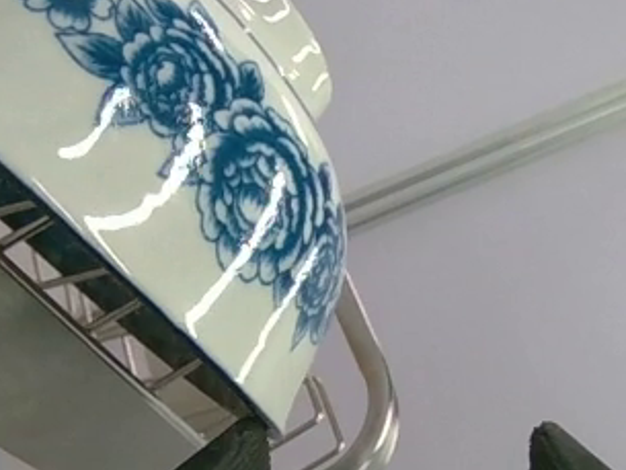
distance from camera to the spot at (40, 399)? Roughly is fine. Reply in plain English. Roughly 0.17 m.
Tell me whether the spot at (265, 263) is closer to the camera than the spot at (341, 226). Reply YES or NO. YES.
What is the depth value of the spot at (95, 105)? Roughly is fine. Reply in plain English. Depth: 0.11 m.
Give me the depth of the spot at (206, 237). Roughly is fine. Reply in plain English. Roughly 0.12 m from the viewpoint.
